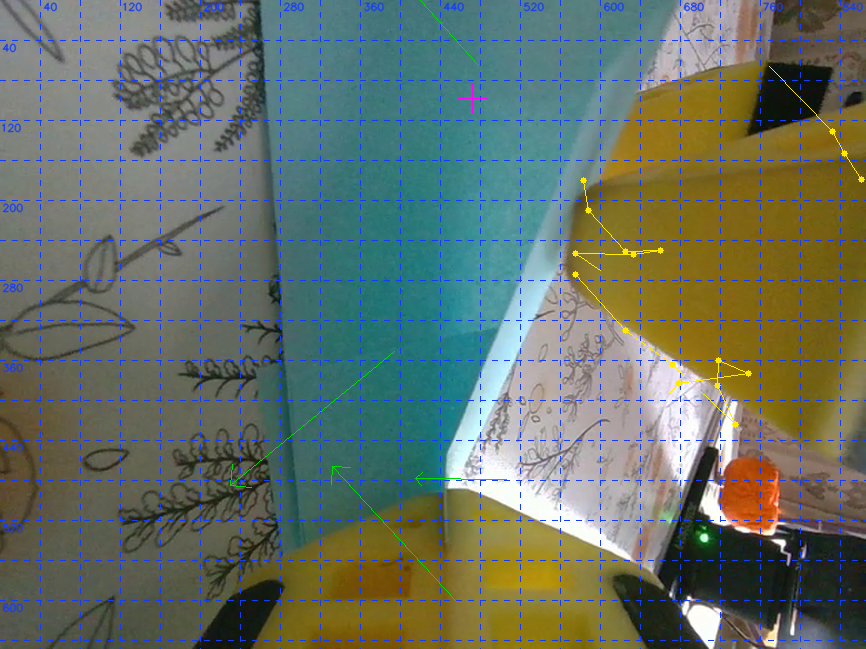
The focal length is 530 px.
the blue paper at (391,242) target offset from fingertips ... 9 millimeters left, 48 millimeters up, 9 millimeters forward
